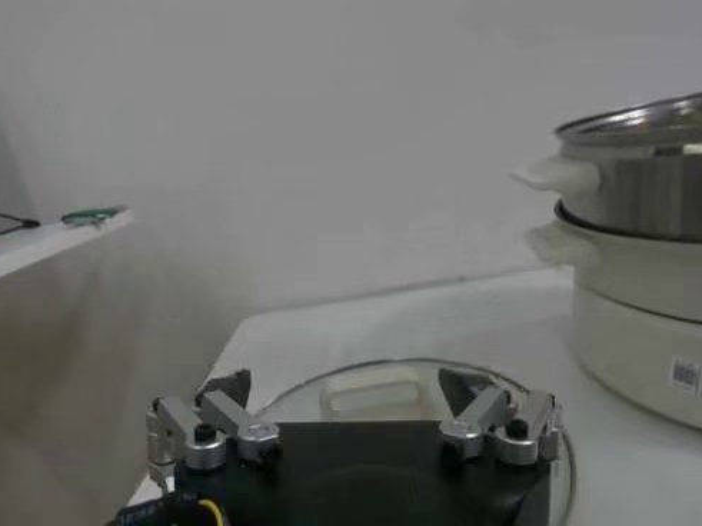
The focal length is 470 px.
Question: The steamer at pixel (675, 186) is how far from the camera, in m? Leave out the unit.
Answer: 0.305

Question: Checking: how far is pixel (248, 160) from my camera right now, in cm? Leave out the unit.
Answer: 69.1

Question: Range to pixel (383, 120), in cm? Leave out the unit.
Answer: 67.2

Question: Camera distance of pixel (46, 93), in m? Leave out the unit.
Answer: 0.669

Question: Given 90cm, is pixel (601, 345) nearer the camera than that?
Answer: Yes

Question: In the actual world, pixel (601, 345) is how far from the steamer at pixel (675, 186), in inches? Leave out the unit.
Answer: 6.0

